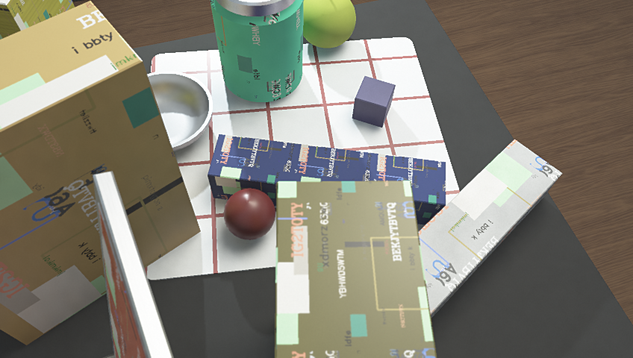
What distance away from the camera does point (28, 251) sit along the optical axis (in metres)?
0.327

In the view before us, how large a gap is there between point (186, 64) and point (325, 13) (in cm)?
15.5

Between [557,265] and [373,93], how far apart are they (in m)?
0.222

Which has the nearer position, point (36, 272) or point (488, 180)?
point (36, 272)

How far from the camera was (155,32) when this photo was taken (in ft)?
5.436

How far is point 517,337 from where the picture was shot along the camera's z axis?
416mm

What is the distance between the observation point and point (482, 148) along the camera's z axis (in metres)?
0.512

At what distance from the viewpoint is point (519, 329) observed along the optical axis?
1.377 ft

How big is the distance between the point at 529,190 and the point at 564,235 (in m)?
0.063

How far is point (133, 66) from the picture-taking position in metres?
0.279

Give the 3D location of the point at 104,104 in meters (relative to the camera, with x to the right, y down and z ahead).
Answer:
(-0.114, -0.040, 0.284)

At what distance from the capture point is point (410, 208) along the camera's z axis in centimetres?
24.4

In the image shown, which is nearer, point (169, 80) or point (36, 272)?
point (36, 272)

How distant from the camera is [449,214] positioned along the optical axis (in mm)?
425

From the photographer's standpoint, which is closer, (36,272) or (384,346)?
(384,346)

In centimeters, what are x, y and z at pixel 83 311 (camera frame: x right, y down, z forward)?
(-18.3, 10.4, 41.6)

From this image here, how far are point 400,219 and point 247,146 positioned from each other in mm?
239
